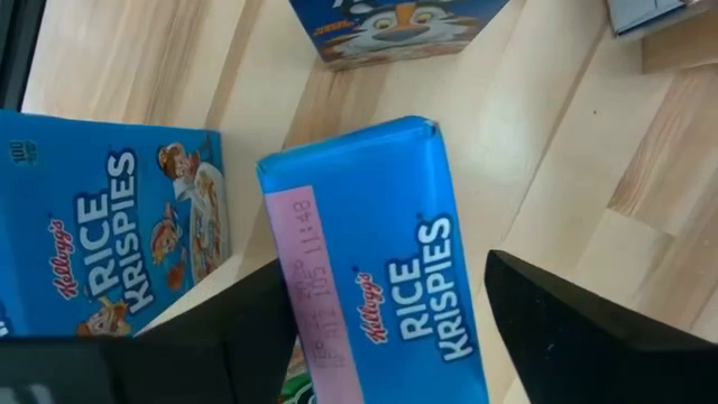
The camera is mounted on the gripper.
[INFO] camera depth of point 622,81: 0.19 m
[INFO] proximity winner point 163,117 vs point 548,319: point 548,319
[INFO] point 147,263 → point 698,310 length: 0.28 m
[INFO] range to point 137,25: 0.19 m
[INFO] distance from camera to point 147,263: 0.13 m
